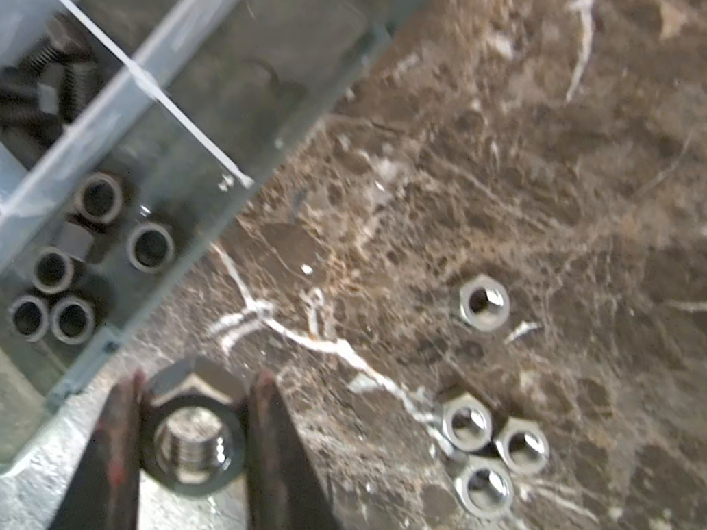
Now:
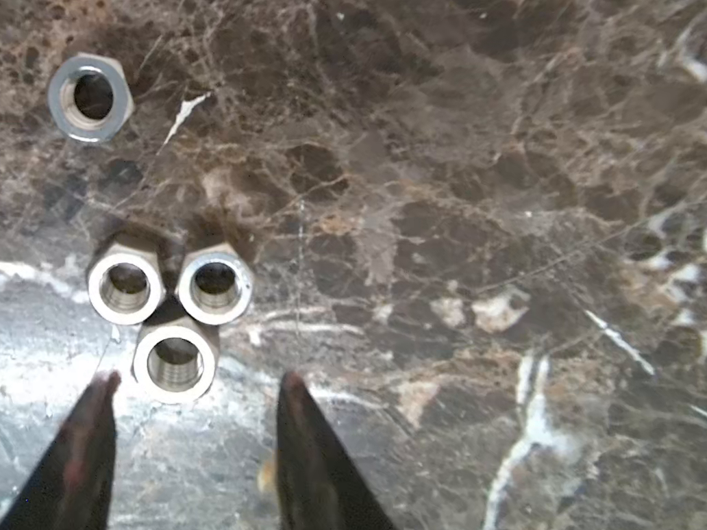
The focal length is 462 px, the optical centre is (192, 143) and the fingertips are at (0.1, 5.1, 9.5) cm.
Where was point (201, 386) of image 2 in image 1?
[494, 512]
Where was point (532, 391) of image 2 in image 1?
out of view
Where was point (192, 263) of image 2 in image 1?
[514, 428]
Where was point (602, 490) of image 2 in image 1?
out of view
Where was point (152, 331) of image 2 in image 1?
[477, 461]
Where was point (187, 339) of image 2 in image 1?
[499, 476]
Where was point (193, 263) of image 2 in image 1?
[514, 427]
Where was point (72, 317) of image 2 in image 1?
[408, 428]
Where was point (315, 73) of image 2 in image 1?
[608, 339]
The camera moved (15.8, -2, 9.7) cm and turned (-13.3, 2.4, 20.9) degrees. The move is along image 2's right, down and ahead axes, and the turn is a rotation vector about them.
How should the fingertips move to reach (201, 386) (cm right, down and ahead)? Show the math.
Same point in image 1: (494, 512)
Lens distortion: small
With the camera's turn undone = (494, 512) rotated by (13.3, -2.4, -20.9) degrees = (514, 252)
Shift in x = 514 - 201 = 313 px
Pixels from centre = 514 - 192 = 322 px
Depth = (focal length * move right - pixels from centre * move ahead) / shift = (462 * 15.8 - 322 * 9.7) / 313 = (7299.6 - 3123.4) / 313 = 4176.2 / 313 = 13.3 cm
Right of the camera: about 0.2 cm
Down from the camera: about 6.6 cm
From the fingertips = (right, down, depth) - fingertips = (0.2, 6.6, 13.3) - (0.1, 5.1, 9.5) = (0.1, 1.5, 3.8) cm
Between the fingers? no
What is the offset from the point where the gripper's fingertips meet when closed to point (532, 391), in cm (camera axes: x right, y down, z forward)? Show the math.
Same point in image 1: out of view, so can't triangulate
Estimated depth: about 14.4 cm
Right of the camera: about 10.6 cm
Down from the camera: about 7.2 cm
From the fingertips = (right, down, depth) - fingertips = (10.6, 7.2, 14.4) - (0.1, 5.1, 9.5) = (10.5, 2.1, 4.9) cm
Between the fingers? no
